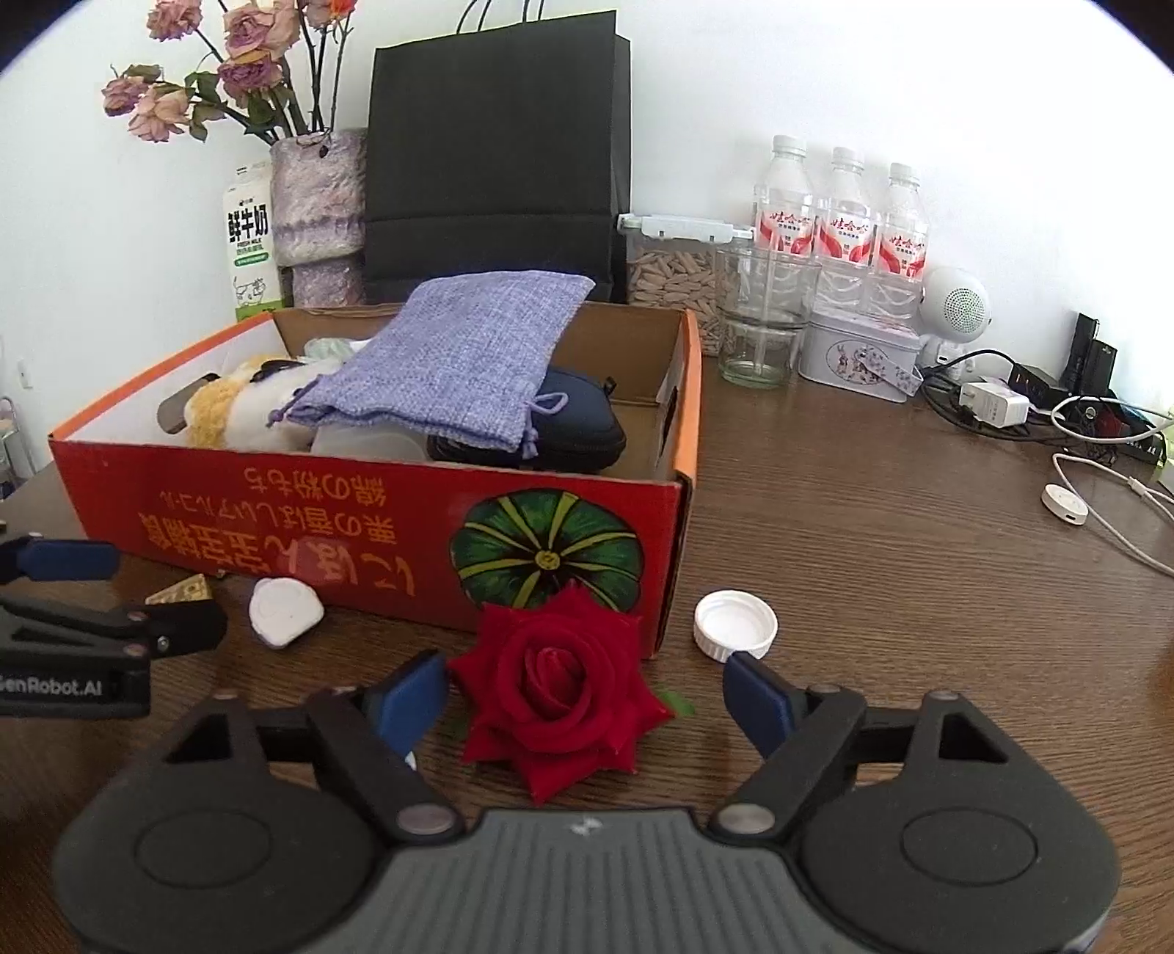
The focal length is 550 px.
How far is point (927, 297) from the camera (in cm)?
44.5
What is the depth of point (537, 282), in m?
0.24
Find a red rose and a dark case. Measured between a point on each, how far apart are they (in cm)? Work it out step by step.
Red rose: at (564, 704), depth ~ 13.4 cm
Dark case: at (580, 439), depth ~ 20.3 cm
Difference across the image ~ 7.8 cm
Depth difference = 20.3 - 13.4 = 6.9 cm
Distance = sqrt(difference across the image**2 + depth difference**2) = sqrt(7.8**2 + 6.9**2) = 10.4 cm
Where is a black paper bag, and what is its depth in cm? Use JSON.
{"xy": [499, 137], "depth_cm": 39.4}
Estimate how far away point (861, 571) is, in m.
0.23
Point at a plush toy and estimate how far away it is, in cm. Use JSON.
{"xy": [230, 412], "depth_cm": 24.8}
